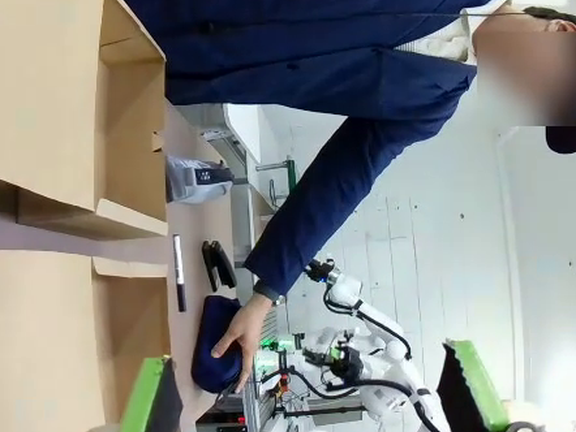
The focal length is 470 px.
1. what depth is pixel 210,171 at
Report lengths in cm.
80.0 cm
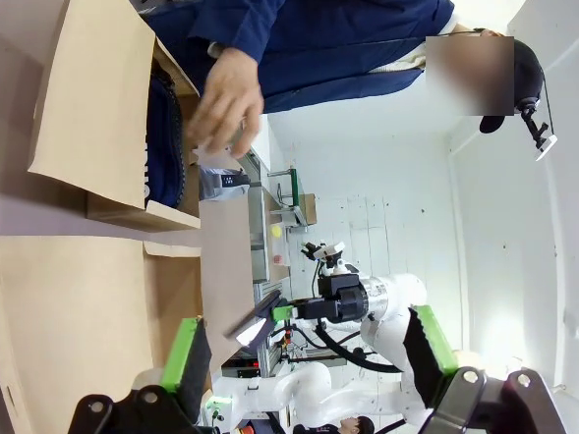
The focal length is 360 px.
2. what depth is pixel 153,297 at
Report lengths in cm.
53.5 cm
